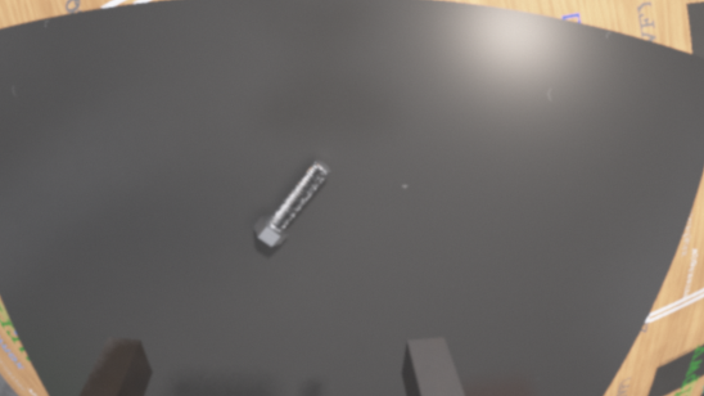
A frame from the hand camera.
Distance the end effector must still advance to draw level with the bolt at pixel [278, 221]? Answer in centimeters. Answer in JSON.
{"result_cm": 9.3}
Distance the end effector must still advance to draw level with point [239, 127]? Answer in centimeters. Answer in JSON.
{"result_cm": 10.4}
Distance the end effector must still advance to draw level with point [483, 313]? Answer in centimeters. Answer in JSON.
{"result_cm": 9.4}
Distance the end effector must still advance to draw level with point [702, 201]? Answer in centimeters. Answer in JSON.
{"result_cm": 8.5}
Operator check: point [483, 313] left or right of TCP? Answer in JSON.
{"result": "right"}
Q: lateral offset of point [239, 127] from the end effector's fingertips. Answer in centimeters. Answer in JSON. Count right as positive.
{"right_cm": -2.1}
